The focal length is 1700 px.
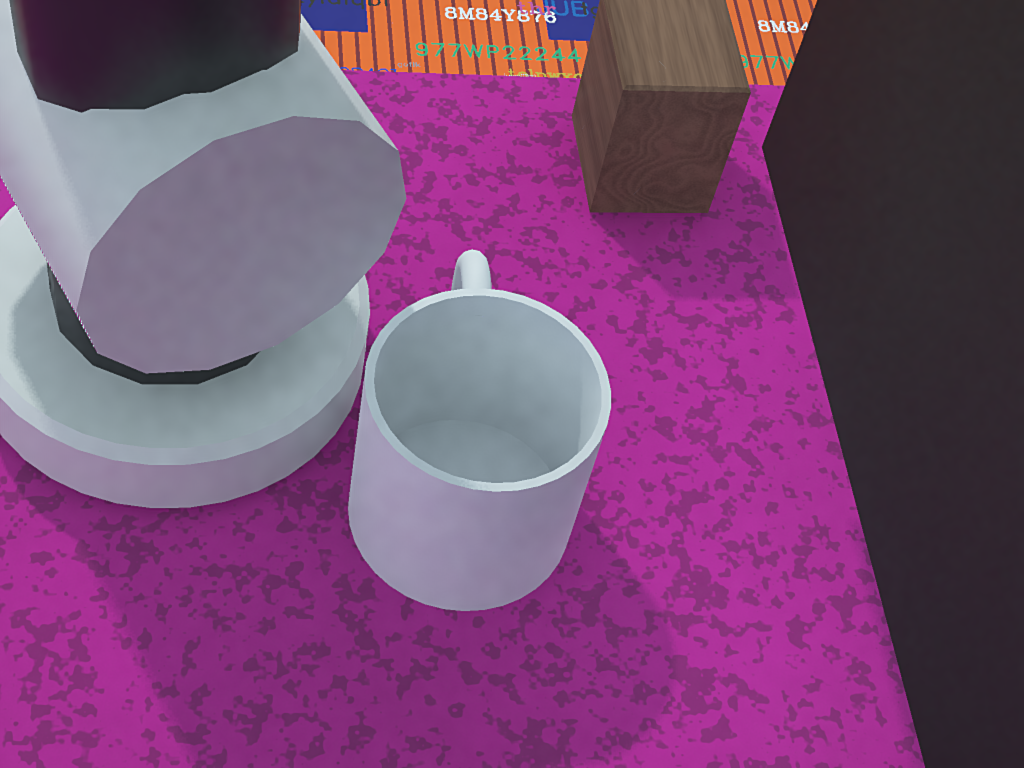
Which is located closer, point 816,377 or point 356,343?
point 356,343

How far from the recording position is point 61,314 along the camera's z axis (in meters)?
0.567

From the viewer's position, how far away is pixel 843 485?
24.81 inches

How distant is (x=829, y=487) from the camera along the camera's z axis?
0.629m

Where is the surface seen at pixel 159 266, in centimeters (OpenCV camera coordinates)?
(-10.0, -3.3, 48.4)

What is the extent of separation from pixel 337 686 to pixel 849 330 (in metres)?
0.202

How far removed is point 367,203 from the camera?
51.4cm

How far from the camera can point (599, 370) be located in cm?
54.8

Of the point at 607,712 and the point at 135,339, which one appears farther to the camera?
the point at 607,712

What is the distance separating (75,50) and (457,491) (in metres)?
0.170

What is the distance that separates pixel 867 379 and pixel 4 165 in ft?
0.845

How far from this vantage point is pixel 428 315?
559 millimetres

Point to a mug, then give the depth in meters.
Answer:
[474, 421], 0.618 meters

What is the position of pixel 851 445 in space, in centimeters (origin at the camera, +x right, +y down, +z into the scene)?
(9.8, 1.8, 48.9)

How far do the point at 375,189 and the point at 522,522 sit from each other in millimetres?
114

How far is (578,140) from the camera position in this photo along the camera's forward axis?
70.8cm

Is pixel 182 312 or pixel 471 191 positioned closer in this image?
pixel 182 312

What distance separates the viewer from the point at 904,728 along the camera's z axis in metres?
0.575
